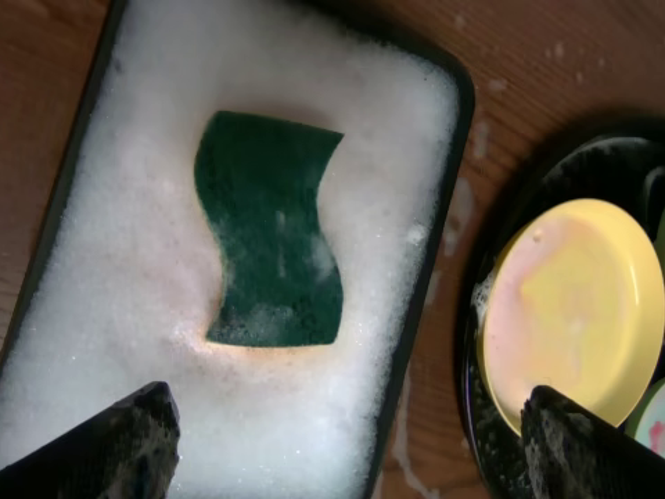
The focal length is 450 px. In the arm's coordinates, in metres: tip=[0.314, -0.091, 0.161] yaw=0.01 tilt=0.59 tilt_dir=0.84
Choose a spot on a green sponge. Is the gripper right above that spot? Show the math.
Green sponge: pixel (272, 229)
Where the gripper would land: (234, 309)
Offset right in the image ≈ 0.018 m
Offset up in the image ≈ 0.040 m
Image right, in the arm's axes = (cos(yaw), sin(yaw)) = (cos(0.01), sin(0.01)) = (1.000, 0.010)
Image up, in the arm's axes = (-sin(yaw), cos(yaw)) = (-0.010, 1.000)
Move = offset right · image right + offset up · image up = 0.018 · (1.000, 0.010) + 0.040 · (-0.010, 1.000) = (0.018, 0.040) m
New position = tip + move = (0.314, -0.091) + (0.018, 0.040) = (0.332, -0.051) m
Distance to move = √(0.018² + 0.040²) = 0.044 m
Lined up (within 0.02 m)? 0.044 ≥ 0.02, so no
